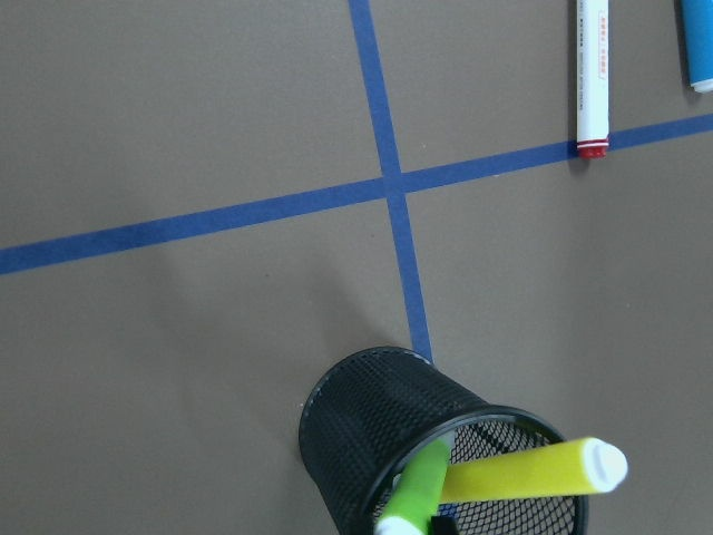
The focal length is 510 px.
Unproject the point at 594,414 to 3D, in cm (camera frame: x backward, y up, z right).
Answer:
(-30.5, -8.8, 14.1)

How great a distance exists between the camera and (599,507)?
1.032 ft

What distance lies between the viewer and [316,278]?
0.246m

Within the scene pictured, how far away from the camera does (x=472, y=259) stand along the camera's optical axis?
10.62 inches

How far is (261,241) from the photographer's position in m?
0.236

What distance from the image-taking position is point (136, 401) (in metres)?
0.227

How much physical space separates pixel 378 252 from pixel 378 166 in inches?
1.64

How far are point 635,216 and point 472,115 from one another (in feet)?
0.394

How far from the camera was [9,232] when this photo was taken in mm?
206

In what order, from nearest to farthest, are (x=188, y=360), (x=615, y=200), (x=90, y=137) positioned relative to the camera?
(x=90, y=137) → (x=188, y=360) → (x=615, y=200)

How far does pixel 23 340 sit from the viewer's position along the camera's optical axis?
21.1 cm

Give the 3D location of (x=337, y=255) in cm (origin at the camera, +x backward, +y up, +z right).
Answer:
(-24.8, 0.5, -1.0)

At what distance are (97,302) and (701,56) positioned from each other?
34.2 centimetres

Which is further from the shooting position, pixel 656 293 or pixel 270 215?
pixel 656 293

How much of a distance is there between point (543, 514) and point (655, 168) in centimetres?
21.0

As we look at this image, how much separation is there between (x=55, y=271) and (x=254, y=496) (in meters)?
0.137

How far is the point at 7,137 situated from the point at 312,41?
13.2 cm

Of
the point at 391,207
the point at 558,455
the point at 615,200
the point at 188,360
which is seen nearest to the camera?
the point at 558,455

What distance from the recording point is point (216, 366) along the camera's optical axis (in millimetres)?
236

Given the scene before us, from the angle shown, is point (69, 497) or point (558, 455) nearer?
point (558, 455)

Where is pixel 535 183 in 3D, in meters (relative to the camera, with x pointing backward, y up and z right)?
(-0.277, 0.044, 0.096)

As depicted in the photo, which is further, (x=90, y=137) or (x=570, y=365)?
(x=570, y=365)

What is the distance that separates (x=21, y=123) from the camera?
20.3cm
